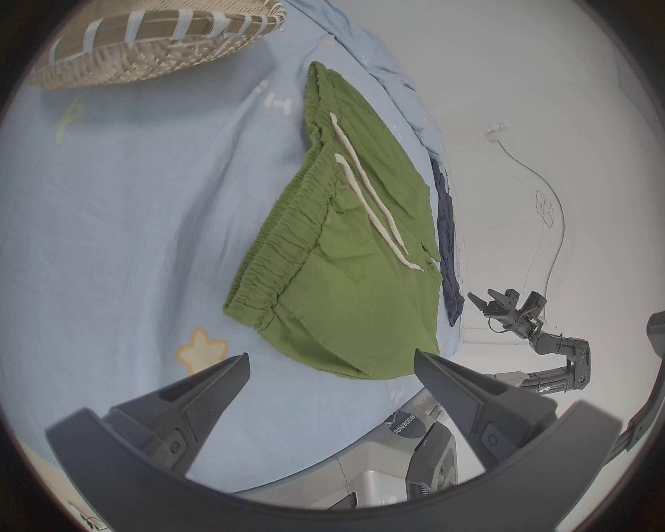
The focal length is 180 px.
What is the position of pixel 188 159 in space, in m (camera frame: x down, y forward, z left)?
(-0.075, 0.094, 0.101)

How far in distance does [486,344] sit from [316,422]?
38.81 inches

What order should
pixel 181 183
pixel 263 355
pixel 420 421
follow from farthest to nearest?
pixel 420 421 → pixel 263 355 → pixel 181 183

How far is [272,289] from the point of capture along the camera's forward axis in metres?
0.117

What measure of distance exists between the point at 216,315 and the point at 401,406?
0.366 metres

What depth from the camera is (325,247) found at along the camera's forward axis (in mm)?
130

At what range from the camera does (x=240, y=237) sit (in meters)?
0.122

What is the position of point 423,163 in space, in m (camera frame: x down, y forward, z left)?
(-0.381, 0.571, -0.340)

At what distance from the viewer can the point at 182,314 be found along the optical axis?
8.9 cm

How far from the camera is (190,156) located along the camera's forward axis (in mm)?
94

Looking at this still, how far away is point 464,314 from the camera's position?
806 mm

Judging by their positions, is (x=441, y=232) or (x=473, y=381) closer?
(x=473, y=381)

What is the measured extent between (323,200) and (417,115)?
0.781m

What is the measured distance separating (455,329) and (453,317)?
0.138 meters

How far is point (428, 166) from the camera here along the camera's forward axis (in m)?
0.627

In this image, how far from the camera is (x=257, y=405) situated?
111 mm

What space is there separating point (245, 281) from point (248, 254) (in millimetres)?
22

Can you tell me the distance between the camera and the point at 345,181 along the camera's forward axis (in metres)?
0.166

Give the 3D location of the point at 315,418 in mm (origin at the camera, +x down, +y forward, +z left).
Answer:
(151, 146, 17)

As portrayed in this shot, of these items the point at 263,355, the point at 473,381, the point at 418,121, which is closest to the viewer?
the point at 473,381

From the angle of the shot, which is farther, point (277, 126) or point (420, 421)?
point (420, 421)

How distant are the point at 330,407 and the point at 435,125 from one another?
3.787 ft

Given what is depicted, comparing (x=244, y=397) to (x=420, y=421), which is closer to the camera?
(x=244, y=397)
